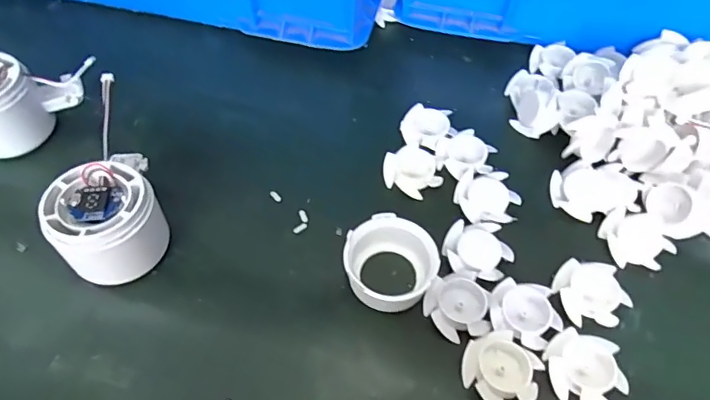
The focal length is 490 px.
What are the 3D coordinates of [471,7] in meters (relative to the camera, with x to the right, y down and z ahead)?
(0.097, -0.160, 0.405)

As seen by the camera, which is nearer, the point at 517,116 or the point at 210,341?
the point at 210,341

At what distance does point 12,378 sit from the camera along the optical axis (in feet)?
0.85

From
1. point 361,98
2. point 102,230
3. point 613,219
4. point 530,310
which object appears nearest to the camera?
point 102,230

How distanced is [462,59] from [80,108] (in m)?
0.31

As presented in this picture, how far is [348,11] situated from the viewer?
0.39m

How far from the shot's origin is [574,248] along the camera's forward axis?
12.51 inches

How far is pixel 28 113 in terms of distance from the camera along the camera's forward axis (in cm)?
33.8

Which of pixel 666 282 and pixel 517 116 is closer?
pixel 666 282

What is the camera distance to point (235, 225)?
317 mm

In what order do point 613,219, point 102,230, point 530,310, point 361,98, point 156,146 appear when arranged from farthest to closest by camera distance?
point 361,98 → point 156,146 → point 613,219 → point 530,310 → point 102,230

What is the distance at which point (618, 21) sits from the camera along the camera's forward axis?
15.46 inches

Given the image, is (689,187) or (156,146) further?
(156,146)

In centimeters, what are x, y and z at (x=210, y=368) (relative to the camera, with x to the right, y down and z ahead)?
(-8.2, 9.6, 27.7)

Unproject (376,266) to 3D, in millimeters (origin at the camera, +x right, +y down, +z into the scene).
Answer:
(14, 42, 308)

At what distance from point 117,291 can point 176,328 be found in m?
0.04

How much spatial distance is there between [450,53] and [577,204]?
0.576 feet

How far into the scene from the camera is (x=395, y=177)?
1.122 feet

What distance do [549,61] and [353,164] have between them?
190mm

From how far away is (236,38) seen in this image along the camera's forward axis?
1.399 ft

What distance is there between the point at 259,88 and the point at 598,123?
0.834 ft

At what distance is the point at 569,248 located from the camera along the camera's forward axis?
0.32 m

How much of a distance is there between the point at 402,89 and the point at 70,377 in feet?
1.00
